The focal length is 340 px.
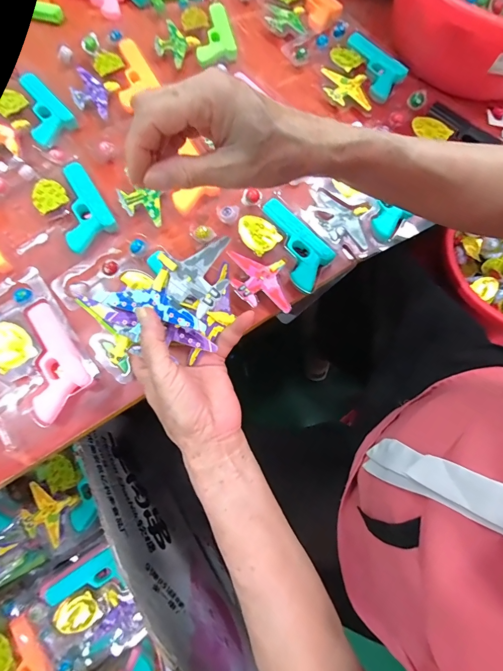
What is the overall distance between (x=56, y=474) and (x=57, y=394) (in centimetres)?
25.7

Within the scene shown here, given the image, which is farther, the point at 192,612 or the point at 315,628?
the point at 192,612

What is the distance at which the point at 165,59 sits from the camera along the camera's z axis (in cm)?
50.4

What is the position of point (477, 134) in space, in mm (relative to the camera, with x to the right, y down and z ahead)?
(300, -268, 451)

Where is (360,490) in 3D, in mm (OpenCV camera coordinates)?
(128, 182, 399)

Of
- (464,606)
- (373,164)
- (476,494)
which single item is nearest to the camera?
(464,606)

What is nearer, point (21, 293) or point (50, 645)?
point (21, 293)

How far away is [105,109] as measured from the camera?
0.465 metres

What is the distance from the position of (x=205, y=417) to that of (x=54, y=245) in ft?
0.965

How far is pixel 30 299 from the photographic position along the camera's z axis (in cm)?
36.7

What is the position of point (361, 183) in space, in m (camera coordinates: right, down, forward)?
(0.092, -0.126, 0.283)

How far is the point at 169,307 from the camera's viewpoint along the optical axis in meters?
0.291

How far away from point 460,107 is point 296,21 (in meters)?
0.281

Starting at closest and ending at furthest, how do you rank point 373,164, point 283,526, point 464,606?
point 464,606 → point 373,164 → point 283,526

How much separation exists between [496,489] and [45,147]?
1.901 ft

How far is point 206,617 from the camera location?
51.2 cm

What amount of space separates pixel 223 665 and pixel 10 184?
69.6 centimetres

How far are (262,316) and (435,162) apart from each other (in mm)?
210

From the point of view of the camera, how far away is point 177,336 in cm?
29.7

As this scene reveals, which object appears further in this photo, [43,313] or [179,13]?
[179,13]

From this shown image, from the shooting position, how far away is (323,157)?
24.2 centimetres

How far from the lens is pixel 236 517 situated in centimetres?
27.1

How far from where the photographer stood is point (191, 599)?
507mm
